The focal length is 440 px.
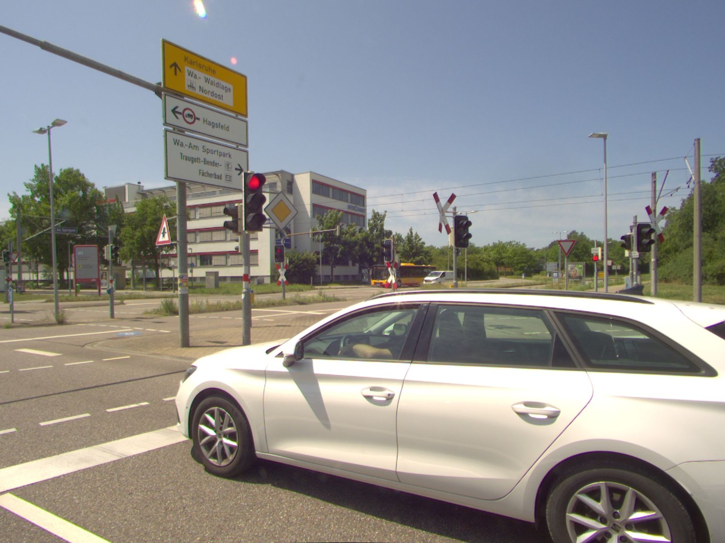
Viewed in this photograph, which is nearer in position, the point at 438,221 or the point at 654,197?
the point at 438,221

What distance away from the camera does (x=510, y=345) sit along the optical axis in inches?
149

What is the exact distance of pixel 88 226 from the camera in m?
58.8

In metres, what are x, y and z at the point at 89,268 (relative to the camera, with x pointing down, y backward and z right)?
(-0.21, -32.42, -20.47)

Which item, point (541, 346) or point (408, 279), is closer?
point (541, 346)

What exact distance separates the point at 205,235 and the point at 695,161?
177ft

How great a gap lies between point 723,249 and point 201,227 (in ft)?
184

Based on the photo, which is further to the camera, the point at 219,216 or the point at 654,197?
the point at 219,216

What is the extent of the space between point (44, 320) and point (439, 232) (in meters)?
14.9

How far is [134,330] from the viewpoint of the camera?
13571mm

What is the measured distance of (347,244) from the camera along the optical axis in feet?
186

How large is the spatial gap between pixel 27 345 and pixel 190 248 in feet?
175

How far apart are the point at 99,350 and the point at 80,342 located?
187 centimetres

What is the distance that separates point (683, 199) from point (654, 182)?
109 feet

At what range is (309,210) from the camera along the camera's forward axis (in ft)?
200

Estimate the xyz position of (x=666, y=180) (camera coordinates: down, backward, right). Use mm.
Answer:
(-4887, -25873, 16973)

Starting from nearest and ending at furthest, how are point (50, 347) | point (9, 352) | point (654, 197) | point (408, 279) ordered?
point (9, 352), point (50, 347), point (654, 197), point (408, 279)

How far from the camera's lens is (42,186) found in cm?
5436

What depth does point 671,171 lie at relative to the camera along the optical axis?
25368mm

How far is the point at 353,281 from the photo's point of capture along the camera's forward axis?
222 ft

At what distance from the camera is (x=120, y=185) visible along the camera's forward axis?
227ft

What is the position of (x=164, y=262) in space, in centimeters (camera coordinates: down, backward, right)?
(-101, -5119, -2324)

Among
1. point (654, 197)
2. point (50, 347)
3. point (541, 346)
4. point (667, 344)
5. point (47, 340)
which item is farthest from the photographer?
point (654, 197)
